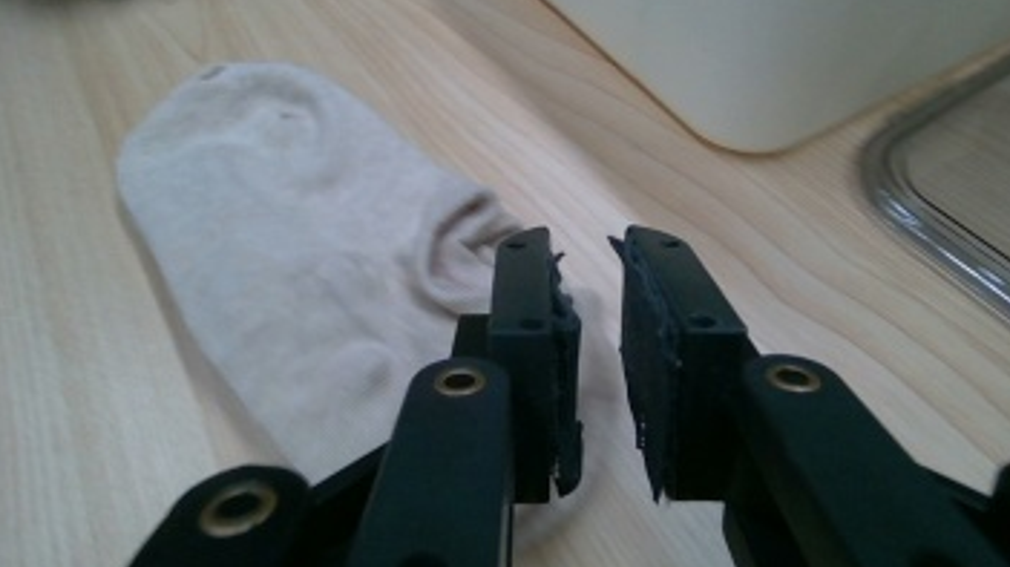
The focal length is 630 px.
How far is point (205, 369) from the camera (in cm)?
16.1
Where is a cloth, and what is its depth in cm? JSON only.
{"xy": [320, 240], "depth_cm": 18.8}
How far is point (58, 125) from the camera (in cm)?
22.0
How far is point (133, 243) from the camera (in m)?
0.187
